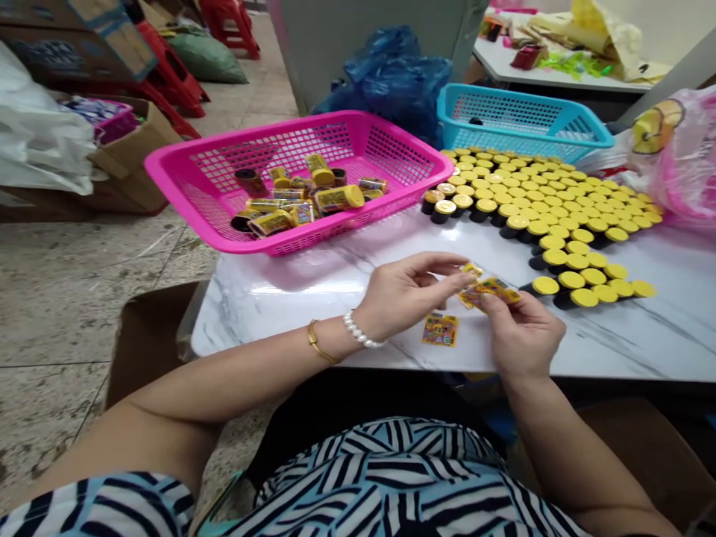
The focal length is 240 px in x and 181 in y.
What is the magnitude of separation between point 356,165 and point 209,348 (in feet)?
1.459

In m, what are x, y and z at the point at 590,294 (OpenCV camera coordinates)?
(0.302, 0.046, 0.267)

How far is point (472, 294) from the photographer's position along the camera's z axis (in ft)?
0.816

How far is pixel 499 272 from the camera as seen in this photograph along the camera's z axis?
336 millimetres

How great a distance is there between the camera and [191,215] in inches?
11.61

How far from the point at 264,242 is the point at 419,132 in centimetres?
42.3

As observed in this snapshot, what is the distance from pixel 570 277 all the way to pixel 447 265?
201mm

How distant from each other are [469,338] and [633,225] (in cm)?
37.7

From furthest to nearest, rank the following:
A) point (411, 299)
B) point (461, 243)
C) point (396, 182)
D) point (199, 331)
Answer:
point (396, 182) > point (461, 243) > point (199, 331) > point (411, 299)

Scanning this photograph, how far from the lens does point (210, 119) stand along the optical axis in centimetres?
173.3

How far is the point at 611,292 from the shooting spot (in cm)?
26.8

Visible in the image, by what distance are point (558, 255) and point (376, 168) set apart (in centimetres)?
36.9

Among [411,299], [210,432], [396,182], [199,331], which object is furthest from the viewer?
[396,182]

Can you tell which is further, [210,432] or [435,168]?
[435,168]

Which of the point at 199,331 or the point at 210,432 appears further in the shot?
the point at 199,331

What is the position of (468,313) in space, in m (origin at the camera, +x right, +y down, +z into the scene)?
(0.149, 0.080, 0.304)

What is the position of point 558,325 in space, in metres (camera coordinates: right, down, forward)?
(0.197, 0.075, 0.207)

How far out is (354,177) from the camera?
450 millimetres

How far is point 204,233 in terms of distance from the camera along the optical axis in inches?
11.13

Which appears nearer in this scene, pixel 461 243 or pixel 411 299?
pixel 411 299

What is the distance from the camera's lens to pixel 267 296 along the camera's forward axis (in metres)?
0.338

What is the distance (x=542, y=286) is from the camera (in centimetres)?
27.8

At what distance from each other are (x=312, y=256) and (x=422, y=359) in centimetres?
23.4
